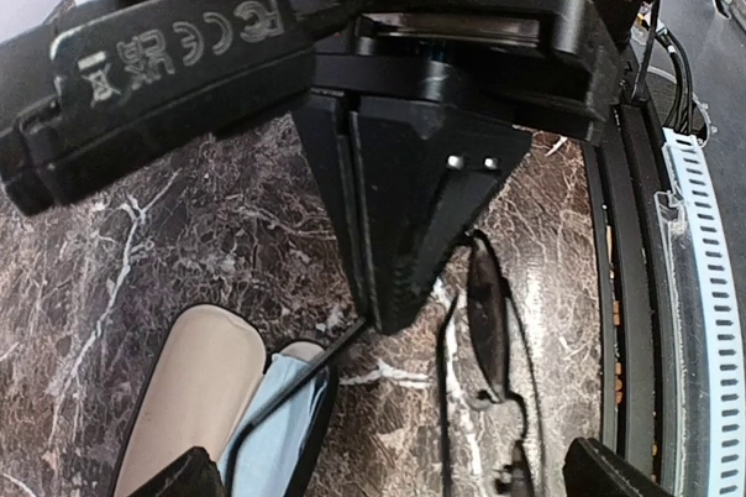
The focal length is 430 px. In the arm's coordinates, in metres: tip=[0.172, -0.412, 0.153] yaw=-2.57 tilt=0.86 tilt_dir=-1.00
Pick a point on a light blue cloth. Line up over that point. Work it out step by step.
Light blue cloth: pixel (269, 453)
Going straight down, the gripper lands at: (393, 453)
Gap right in the picture ≈ -0.068 m
Gap up in the picture ≈ -0.002 m
Picture right, in the arm's axes = (cos(yaw), sin(yaw)) = (cos(-2.57), sin(-2.57)) = (-0.841, -0.541)
Picture up, in the arm's axes = (-sin(yaw), cos(yaw)) = (0.541, -0.841)
Move = gap right × picture right + gap up × picture up = -0.068 × (-0.841, -0.541) + (-0.002) × (0.541, -0.841) = (0.056, 0.038) m
New position = tip + move = (0.172, -0.412) + (0.056, 0.038) = (0.228, -0.374) m
Distance to move = √(0.056² + 0.038²) = 0.068 m
Lined up to begin with (within 0.02 m)? 0.068 ≥ 0.02, so no
